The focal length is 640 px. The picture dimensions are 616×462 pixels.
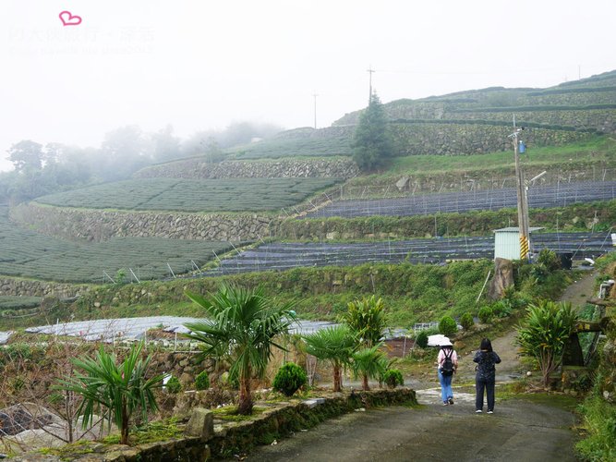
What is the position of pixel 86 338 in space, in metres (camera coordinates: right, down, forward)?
(-8.54, 4.15, 24.48)

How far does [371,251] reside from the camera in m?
37.2

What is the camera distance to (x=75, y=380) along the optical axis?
756cm

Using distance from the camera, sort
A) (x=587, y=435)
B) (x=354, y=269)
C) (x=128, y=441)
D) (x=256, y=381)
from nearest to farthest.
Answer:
(x=128, y=441), (x=587, y=435), (x=256, y=381), (x=354, y=269)

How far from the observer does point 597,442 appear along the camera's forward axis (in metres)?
8.02

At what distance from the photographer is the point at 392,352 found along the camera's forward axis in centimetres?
2245

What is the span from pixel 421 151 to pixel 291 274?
1353 inches

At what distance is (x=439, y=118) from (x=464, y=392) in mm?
61088

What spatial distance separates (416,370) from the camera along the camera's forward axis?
2006cm

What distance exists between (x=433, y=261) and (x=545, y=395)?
18316 millimetres

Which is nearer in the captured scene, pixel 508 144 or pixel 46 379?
pixel 46 379

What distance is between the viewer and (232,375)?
26.5ft

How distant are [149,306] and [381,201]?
69.3ft

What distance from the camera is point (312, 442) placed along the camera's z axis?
8.16 m

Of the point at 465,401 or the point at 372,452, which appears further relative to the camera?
the point at 465,401

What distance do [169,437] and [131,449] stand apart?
61cm

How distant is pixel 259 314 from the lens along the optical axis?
829 cm

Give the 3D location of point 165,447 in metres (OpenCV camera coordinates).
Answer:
(-1.49, 2.26, 6.64)

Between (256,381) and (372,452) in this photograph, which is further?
(256,381)

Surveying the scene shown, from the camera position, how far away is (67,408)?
861cm

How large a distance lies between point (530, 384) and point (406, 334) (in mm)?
9221

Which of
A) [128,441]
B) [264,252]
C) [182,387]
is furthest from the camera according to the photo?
[264,252]

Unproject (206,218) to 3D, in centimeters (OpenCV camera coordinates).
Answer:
(-891, -109, 5575)
